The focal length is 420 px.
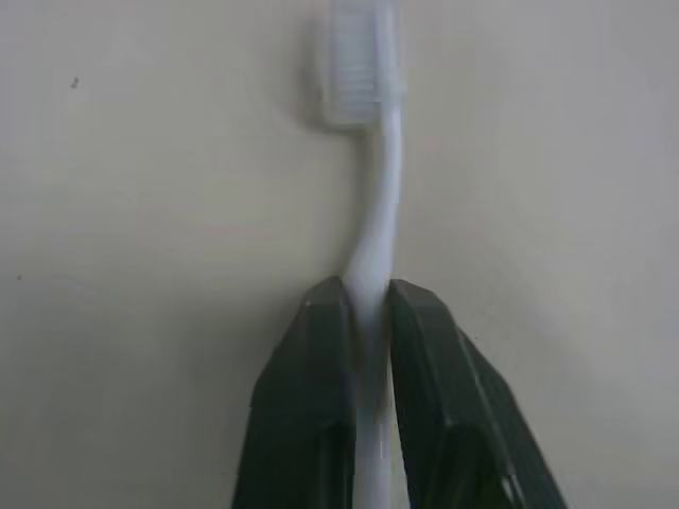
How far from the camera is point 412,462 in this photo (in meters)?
0.069

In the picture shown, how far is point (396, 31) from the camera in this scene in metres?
0.106

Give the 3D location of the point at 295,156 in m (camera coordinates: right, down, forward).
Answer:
(-0.011, -0.025, 0.105)

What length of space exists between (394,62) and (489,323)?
6.9 centimetres

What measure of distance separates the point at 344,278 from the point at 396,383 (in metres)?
0.028

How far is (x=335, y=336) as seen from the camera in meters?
0.066

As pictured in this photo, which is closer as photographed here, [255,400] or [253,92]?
[255,400]

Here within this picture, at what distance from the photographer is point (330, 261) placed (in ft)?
0.326

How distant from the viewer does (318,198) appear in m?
0.103

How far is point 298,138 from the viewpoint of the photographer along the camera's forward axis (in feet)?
0.348

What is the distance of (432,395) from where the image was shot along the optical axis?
61mm

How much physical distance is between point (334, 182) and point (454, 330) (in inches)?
1.96

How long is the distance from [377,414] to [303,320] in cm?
3.0

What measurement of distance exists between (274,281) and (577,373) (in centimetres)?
7.9

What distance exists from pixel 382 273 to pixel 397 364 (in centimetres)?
2.4

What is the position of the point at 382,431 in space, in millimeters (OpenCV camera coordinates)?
(9, 36, 86)

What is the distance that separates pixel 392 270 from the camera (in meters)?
0.098

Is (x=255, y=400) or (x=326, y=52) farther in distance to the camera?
(x=326, y=52)

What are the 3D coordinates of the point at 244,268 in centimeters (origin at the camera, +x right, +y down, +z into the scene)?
(-2.3, 0.3, 10.0)

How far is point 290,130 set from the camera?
0.349ft

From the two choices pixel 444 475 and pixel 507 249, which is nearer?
pixel 444 475
